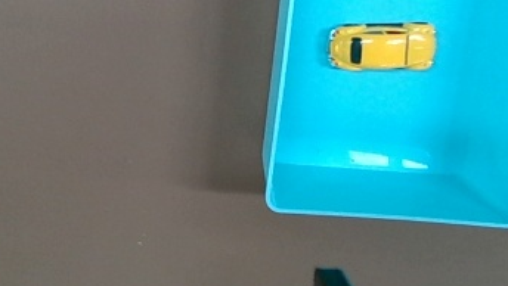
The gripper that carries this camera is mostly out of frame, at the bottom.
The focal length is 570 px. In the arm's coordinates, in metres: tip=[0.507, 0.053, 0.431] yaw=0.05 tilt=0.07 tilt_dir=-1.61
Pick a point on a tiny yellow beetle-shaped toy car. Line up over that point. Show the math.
Tiny yellow beetle-shaped toy car: pixel (383, 46)
Where the gripper would land: (175, 54)
Error right in the image ≈ 0.203 m
Error up in the image ≈ 0.010 m
Image right, in the arm's axes = (cos(yaw), sin(yaw)) = (cos(0.05), sin(0.05)) = (0.999, 0.050)
Image up, in the arm's axes = (-sin(yaw), cos(yaw)) = (-0.050, 0.999)
Move = error right * image right + error up * image up = 0.203 * (0.999, 0.050) + 0.010 * (-0.050, 0.999) = (0.202, 0.020) m
Goal = tip + move = (0.507, 0.053) + (0.202, 0.020) = (0.709, 0.073) m
Distance to move = sqrt(0.202^2 + 0.020^2) = 0.203 m
Lined up already (within 0.02 m)? 0.203 >= 0.02, so no
